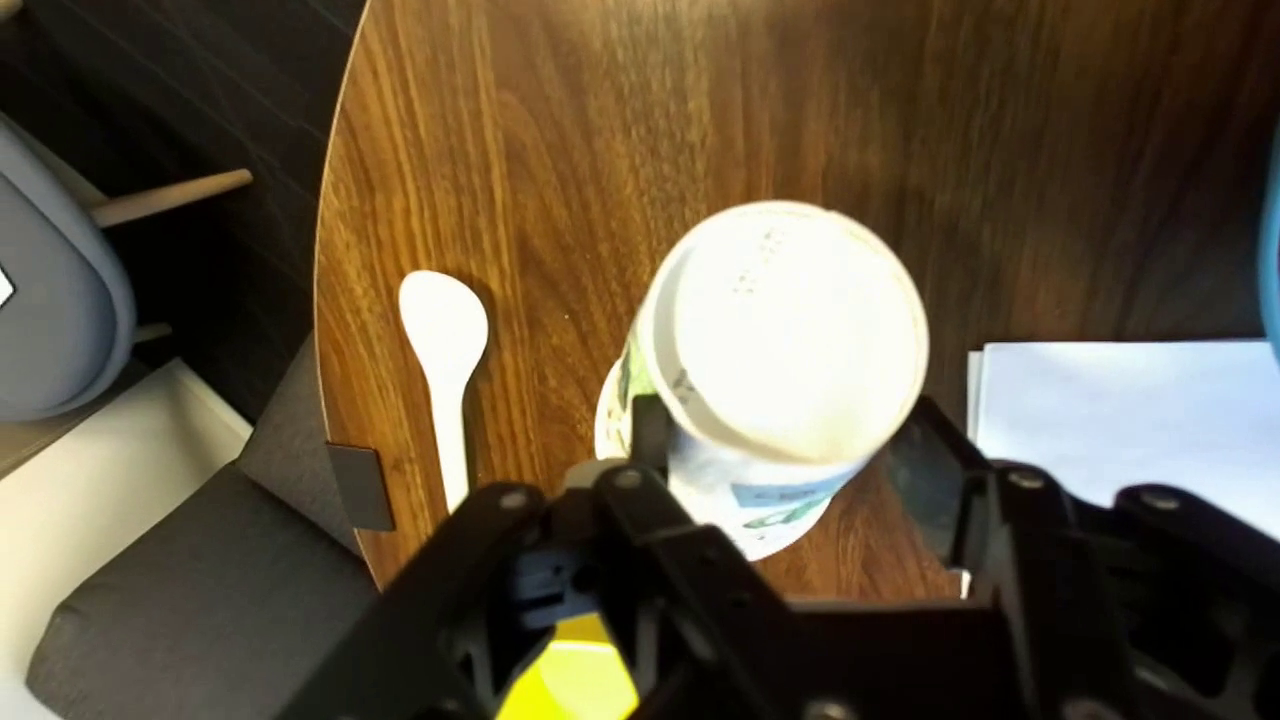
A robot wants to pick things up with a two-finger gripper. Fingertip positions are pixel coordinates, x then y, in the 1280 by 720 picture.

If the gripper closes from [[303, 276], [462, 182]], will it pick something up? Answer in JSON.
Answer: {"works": false, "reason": "misses"}

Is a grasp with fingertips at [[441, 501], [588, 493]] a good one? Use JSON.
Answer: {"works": false, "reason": "misses"}

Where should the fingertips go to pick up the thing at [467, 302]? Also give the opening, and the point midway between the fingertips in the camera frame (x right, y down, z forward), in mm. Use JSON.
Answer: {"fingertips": [[409, 364], [500, 380]], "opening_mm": 42, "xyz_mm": [-81, 4, 312]}

